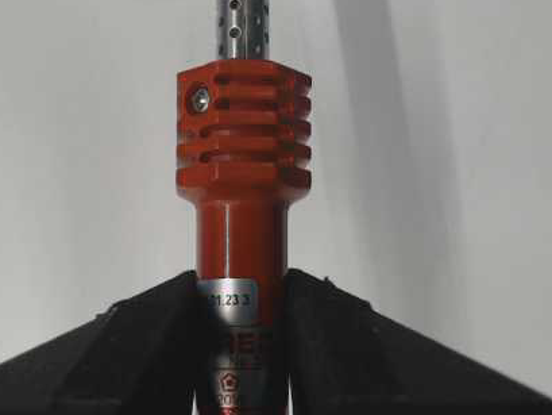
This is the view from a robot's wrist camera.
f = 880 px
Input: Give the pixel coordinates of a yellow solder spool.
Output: There isn't a yellow solder spool in this view.
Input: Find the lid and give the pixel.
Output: This photo doesn't show any lid.
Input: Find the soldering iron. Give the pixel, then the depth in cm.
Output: (240, 160), 15.3 centimetres
